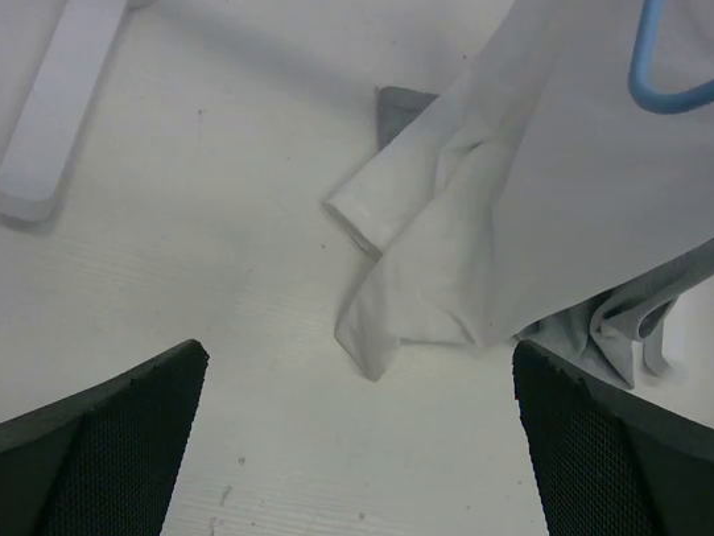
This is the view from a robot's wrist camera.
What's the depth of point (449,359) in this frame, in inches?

15.6in

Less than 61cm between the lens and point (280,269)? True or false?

true

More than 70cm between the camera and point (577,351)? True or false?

false

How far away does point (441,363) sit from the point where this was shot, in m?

0.392m

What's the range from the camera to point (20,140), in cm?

30.4cm

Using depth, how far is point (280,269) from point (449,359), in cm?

14.7cm

